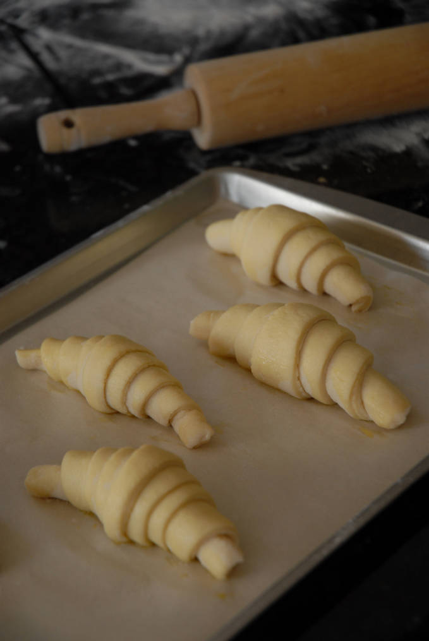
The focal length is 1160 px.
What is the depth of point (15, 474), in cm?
63.3
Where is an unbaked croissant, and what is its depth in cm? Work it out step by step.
Pixel: (303, 356)
Edges: (203, 312), (409, 407)
Size in pixels = √((409 − 203)² + (407 − 312)²) = 227 px
Physical size ≈ 12.5 cm
Depth = focal length × physical size / size in pixels = 1160 × 12.5 / 227 = 63.9 cm
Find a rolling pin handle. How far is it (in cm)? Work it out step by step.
Pixel: (115, 121)
Edges: (37, 135), (198, 107)
Size in pixels = √((198 − 37)² + (135 − 107)²) = 163 px
Physical size ≈ 12.0 cm
Depth = focal length × physical size / size in pixels = 1160 × 12.0 / 163 = 85.4 cm
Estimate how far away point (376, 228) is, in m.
0.739
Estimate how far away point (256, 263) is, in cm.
71.3
